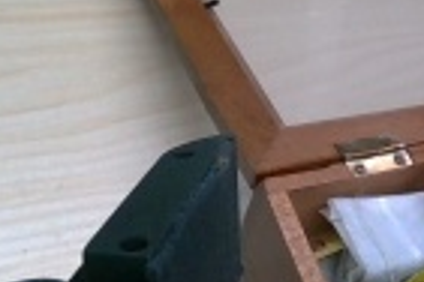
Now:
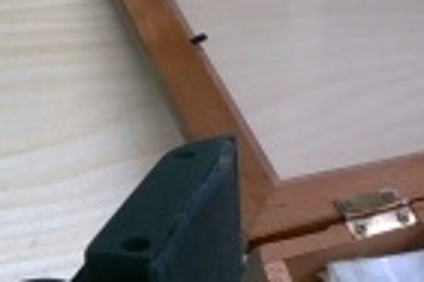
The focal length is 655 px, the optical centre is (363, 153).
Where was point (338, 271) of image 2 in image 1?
[338, 206]
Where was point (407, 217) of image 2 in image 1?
[404, 159]
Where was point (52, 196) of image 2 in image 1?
[77, 146]
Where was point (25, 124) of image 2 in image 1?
[52, 82]
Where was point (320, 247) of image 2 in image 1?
[321, 182]
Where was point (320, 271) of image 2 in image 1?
[322, 208]
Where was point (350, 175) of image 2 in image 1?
[351, 123]
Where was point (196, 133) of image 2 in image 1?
[209, 84]
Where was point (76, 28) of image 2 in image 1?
out of view
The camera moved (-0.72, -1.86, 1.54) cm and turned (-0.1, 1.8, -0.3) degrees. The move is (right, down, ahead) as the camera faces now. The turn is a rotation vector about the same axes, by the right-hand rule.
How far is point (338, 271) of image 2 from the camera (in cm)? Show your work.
In image 1: (338, 206)
Lens distortion: small
With the camera's turn undone = (338, 206) rotated by (0.1, -1.8, 0.3) degrees = (317, 205)
Parallax in y = 205 - 271 = -66 px
Pixels from centre = 205 - 153 = 52 px
Depth = (focal length · move down - pixels from centre · move ahead) / parallax = (655 · (-1.86) - 52 · 1.54) / (-66) = (-1218.3 - 80.08) / (-66) = -1298.38 / (-66) = 19.7 cm
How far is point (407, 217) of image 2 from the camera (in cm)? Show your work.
In image 1: (404, 159)
Lens distortion: small
With the camera's turn undone = (404, 159) rotated by (0.1, -1.8, 0.3) degrees = (383, 158)
Parallax in y = 158 - 217 = -59 px
Pixels from centre = 158 - 153 = 5 px
Depth = (focal length · move down - pixels from centre · move ahead) / parallax = (655 · (-1.86) - 5 · 1.54) / (-59) = (-1218.3 - 7.7) / (-59) = -1226 / (-59) = 20.8 cm
